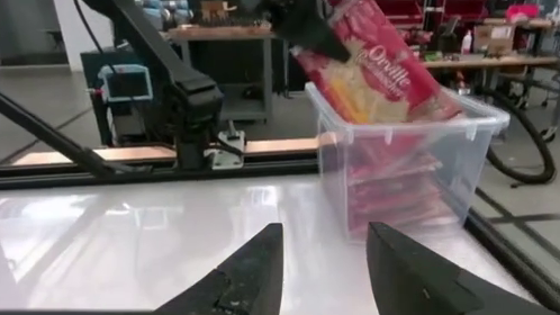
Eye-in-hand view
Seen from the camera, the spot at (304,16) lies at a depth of 39 cm.
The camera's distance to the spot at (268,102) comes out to 312 cm.
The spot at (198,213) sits 49 cm from the camera.
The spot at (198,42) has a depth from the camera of 267 cm.
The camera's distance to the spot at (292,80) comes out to 428 cm.
